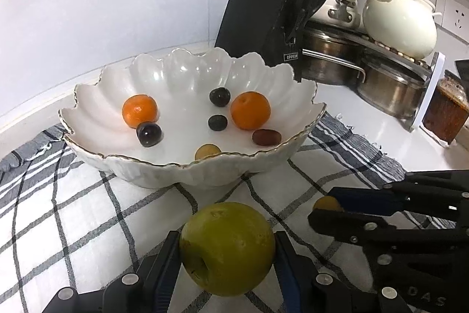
is the green apple near x=228, y=241 over 3 cm wide
Reply YES or NO. -> YES
depth from camera for the black knife block near x=263, y=8
A rough figure will do. Tell me briefly. -> About 26 cm.
Which one is farther, camera-wise: the scalloped white bowl near x=180, y=80 or the checked cloth near x=43, y=223? Answer in a sentence. -> That would be the scalloped white bowl.
